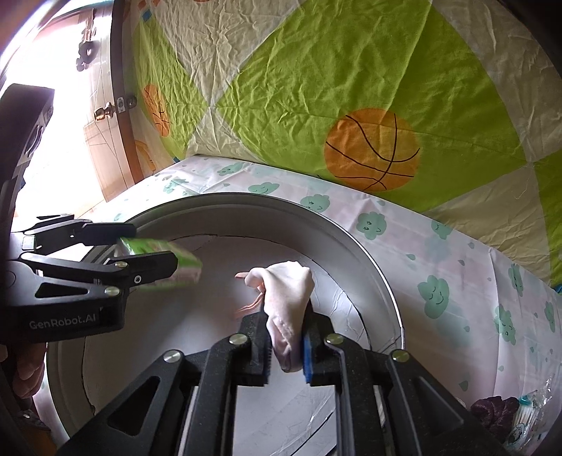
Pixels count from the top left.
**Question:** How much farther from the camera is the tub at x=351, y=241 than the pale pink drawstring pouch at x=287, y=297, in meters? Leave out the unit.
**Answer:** 0.058

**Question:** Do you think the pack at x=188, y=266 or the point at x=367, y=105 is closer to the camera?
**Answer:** pack at x=188, y=266

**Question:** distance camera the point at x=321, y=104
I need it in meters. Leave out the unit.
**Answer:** 0.262

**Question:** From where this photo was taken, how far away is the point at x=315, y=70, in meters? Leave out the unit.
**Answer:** 0.229

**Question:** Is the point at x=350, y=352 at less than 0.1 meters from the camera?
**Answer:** yes

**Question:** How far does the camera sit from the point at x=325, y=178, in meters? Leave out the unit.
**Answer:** 0.357

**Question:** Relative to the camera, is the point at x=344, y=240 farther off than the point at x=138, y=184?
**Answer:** no

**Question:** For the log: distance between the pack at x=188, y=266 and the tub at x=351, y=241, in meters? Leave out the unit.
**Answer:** 0.124

